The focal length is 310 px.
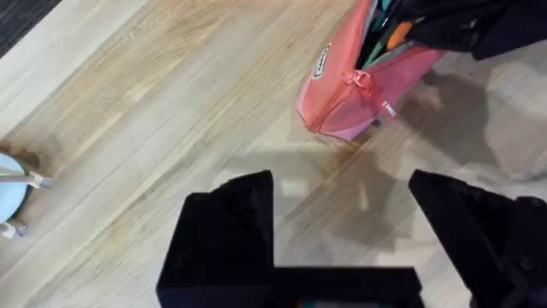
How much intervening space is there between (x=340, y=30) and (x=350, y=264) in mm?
248

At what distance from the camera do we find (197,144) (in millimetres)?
378

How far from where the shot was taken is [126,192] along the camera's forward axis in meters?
0.38

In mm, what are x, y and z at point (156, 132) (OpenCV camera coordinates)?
(-141, -31, 384)

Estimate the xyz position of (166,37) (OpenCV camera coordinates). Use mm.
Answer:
(-133, -152, 394)

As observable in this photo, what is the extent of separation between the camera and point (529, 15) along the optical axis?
212 millimetres

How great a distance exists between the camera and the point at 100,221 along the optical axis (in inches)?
15.03

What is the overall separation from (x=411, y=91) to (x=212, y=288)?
1.081 feet

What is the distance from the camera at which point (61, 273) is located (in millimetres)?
381

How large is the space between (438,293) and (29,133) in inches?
20.80

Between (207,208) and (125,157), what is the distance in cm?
27.6

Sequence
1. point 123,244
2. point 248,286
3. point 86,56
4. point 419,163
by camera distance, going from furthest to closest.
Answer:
point 86,56
point 123,244
point 419,163
point 248,286

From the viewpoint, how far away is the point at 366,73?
0.27m

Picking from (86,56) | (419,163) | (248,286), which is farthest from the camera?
(86,56)

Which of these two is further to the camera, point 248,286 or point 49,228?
point 49,228

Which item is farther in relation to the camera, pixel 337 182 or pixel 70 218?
pixel 70 218

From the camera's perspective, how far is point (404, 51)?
274 millimetres

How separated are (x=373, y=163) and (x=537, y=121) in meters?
0.18

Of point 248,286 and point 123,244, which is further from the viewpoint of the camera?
point 123,244

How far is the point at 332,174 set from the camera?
0.36 m

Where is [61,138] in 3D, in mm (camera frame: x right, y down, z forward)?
(-267, -24, 396)

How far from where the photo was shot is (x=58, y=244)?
1.260 feet

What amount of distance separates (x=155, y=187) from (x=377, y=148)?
268 mm
